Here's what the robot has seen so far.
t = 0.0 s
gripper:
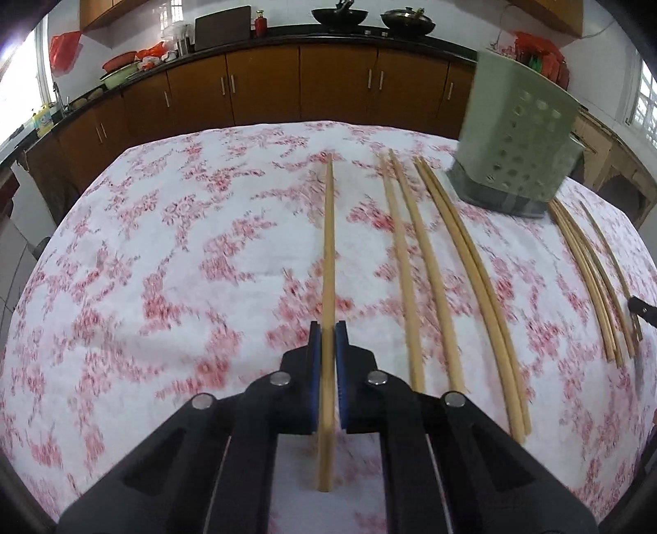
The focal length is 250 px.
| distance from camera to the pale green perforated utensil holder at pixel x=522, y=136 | 5.5 in |
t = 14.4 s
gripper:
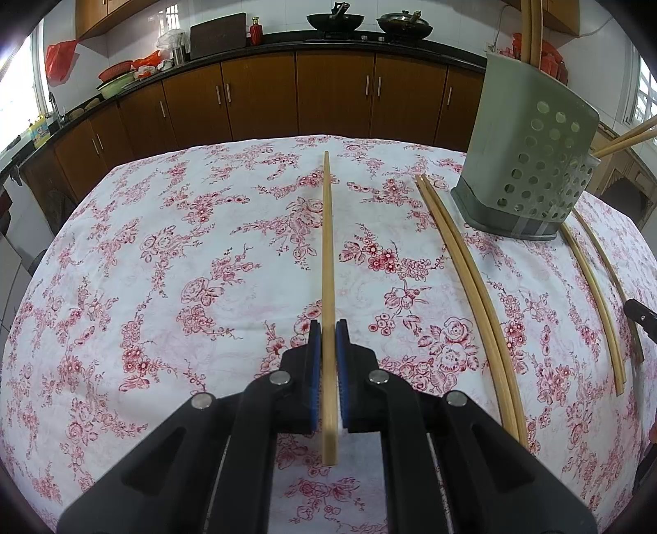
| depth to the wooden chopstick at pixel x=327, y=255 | 6.1 in |
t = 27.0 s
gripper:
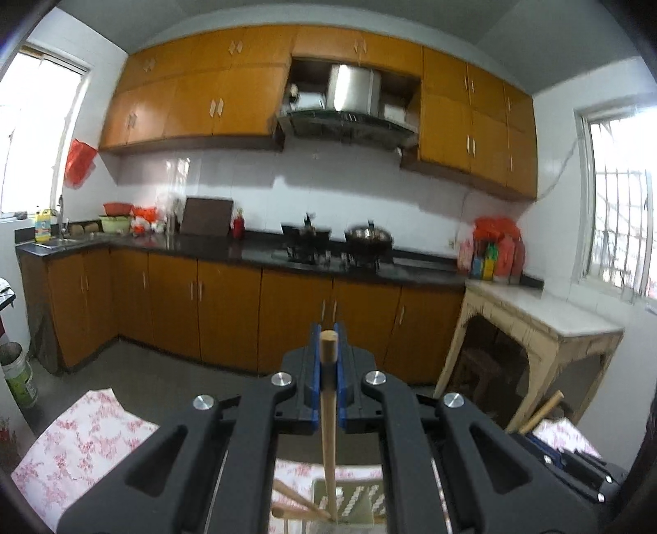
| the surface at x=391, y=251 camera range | 72.8 in |
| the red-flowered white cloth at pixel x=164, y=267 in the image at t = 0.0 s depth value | 6.0 in |
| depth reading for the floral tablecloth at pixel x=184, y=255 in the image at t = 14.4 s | 6.4 in |
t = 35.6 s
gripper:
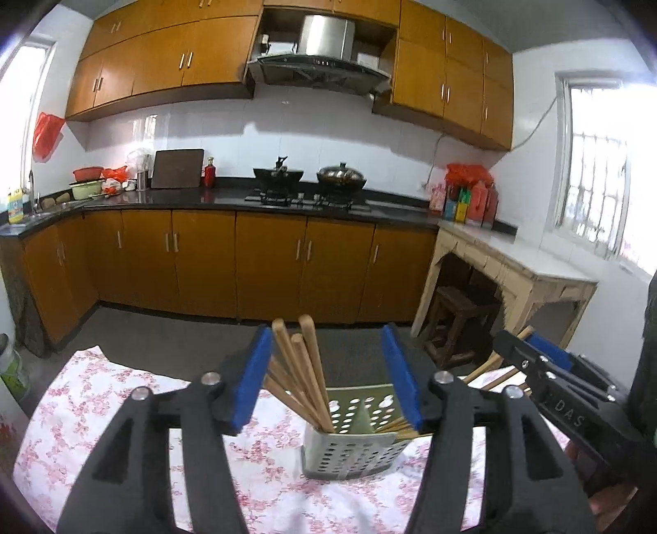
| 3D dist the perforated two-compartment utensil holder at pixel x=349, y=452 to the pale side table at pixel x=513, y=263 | 36.8 in |
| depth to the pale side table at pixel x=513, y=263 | 31.1 in |
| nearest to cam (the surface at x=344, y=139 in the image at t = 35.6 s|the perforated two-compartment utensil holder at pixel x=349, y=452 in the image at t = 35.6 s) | The perforated two-compartment utensil holder at pixel x=349, y=452 in the image at t = 35.6 s |
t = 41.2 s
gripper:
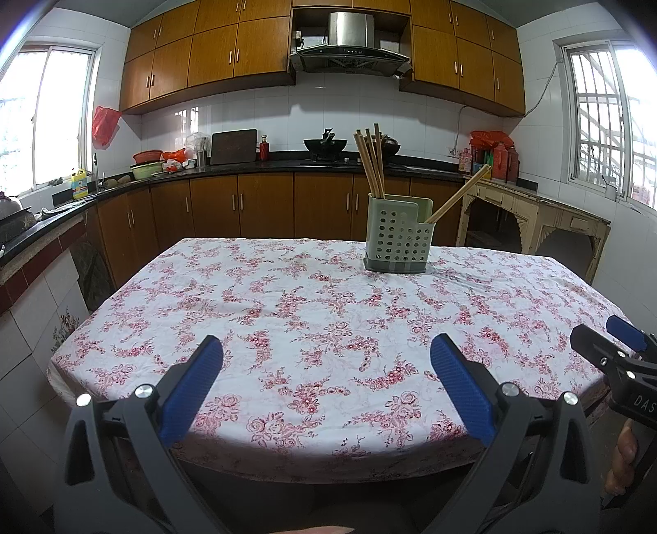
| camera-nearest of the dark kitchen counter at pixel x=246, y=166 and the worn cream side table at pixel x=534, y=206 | The worn cream side table |
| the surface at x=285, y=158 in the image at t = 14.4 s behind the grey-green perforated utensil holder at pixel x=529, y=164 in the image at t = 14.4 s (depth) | 4.8 in |
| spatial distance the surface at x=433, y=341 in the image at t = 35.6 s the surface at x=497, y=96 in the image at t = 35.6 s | 75.9 in |
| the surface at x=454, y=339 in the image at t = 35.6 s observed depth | 47.3 in |
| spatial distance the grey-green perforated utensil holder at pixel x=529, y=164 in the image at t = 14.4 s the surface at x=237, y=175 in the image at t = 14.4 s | 10.3 in |
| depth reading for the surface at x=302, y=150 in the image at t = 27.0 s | 67.4 in |
